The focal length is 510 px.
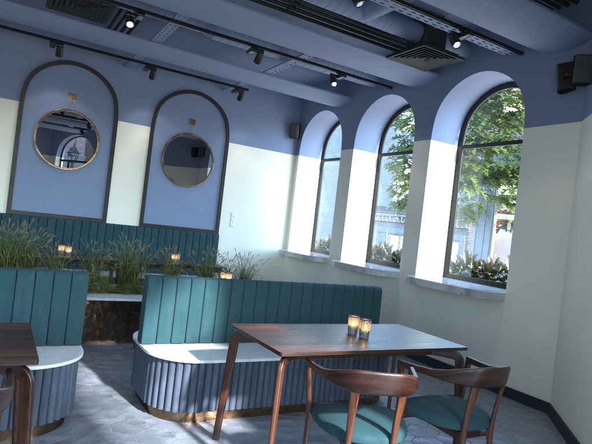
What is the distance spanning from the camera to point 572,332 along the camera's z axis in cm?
422

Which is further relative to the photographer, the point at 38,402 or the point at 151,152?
the point at 151,152

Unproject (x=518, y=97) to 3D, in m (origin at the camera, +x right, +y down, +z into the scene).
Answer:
(2.55, -1.42, 5.86)

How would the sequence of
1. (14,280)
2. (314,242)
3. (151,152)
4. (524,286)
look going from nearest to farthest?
(14,280) → (524,286) → (151,152) → (314,242)

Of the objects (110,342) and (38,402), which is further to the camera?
(110,342)

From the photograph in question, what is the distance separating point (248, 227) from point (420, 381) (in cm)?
438

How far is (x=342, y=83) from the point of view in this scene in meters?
8.12

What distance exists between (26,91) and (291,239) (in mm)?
4652

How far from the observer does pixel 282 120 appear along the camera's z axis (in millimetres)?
8994

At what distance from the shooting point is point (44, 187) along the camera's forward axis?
717 centimetres

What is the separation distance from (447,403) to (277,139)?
6550mm

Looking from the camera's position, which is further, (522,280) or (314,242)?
(314,242)

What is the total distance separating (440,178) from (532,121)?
59.0 inches

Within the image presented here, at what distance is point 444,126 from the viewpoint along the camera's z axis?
6.38 m

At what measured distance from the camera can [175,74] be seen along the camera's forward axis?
315 inches

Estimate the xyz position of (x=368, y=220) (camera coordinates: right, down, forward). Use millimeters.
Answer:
(1117, -22, 7894)

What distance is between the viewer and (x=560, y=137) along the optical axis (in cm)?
484

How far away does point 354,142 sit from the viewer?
25.2 feet

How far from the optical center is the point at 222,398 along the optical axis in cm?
330

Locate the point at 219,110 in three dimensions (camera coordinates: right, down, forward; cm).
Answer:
(-124, -183, 838)

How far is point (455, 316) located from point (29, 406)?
15.1ft

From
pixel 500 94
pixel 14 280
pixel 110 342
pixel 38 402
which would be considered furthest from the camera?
pixel 500 94

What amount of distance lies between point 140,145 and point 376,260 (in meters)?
3.98
